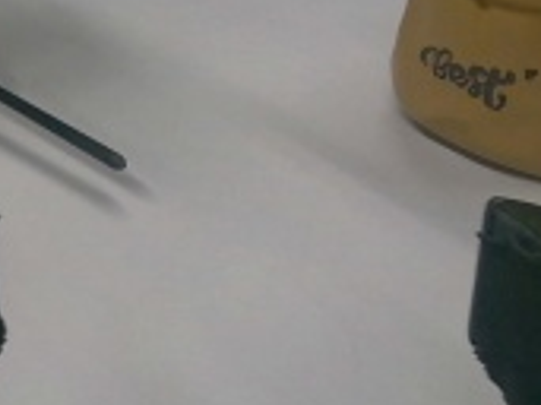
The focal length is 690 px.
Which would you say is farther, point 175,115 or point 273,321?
point 175,115

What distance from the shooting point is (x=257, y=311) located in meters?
0.20

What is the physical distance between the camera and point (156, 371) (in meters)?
0.18

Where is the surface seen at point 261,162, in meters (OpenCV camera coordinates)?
(-0.004, -0.014, 0.248)

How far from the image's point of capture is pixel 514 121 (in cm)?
21.6

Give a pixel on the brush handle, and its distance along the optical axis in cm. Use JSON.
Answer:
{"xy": [52, 128], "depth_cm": 26.1}

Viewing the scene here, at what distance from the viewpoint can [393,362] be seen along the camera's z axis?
18.1cm

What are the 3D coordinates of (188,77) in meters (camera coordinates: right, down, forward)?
(-0.036, -0.054, 0.298)

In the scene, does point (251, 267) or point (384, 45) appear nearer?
point (251, 267)

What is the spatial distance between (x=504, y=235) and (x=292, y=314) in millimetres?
108

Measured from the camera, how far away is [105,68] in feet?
1.02

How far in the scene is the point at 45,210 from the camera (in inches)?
9.30

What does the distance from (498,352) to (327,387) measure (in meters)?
0.09

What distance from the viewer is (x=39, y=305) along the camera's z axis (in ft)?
0.66

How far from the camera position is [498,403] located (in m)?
0.17

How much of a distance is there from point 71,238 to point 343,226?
0.09m

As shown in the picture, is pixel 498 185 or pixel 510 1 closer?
pixel 510 1

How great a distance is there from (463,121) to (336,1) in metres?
0.14
